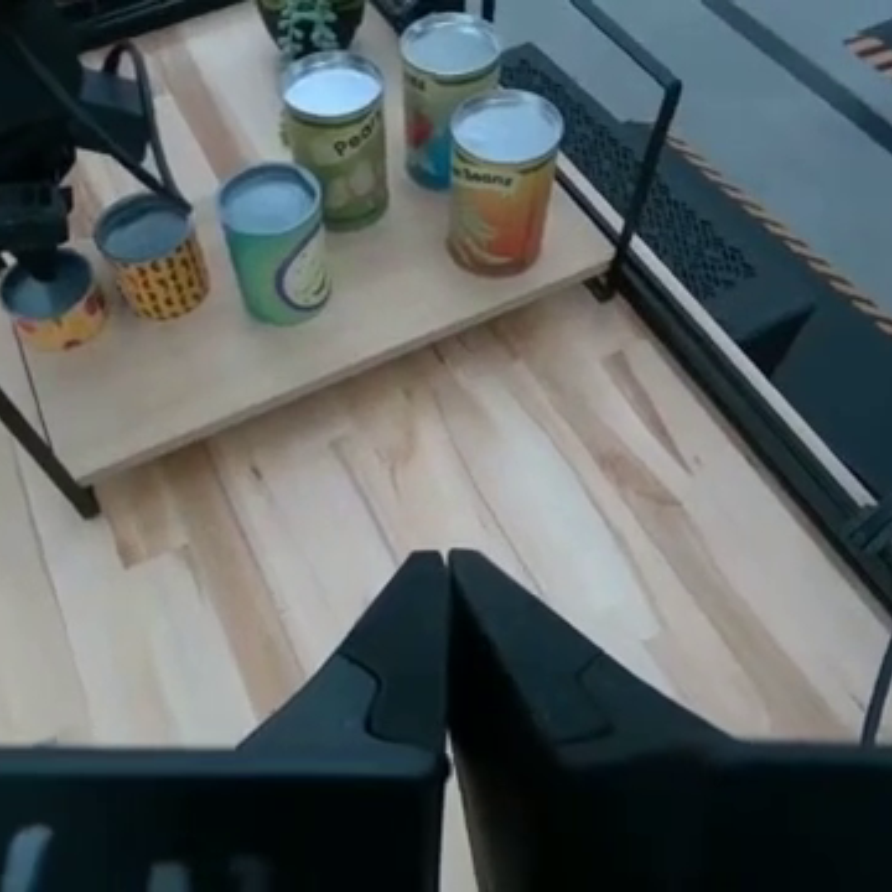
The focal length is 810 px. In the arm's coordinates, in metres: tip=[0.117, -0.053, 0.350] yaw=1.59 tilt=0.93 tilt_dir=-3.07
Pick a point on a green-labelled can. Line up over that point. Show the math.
Green-labelled can: pixel (268, 199)
Where the gripper would land: (437, 870)
Gap right in the picture: about -0.089 m
Gap up in the picture: about 0.362 m
Picture right, in the arm's axes = (cos(yaw), sin(yaw)) = (cos(1.59), sin(1.59)) = (-0.019, 1.000)
Picture up, in the arm's axes = (-sin(yaw), cos(yaw)) = (-1.000, -0.019)
Move = gap right * picture right + gap up * picture up = -0.089 * (-0.019, 1.000) + 0.362 * (-1.000, -0.019) = (-0.360, -0.096) m
New position = tip + move = (0.117, -0.053) + (-0.360, -0.096) = (-0.243, -0.149) m
Distance to move = sqrt((-0.360)^2 + (-0.096)^2) = 0.373 m
Already lined up (within 0.02 m)? 0.373 >= 0.02, so no
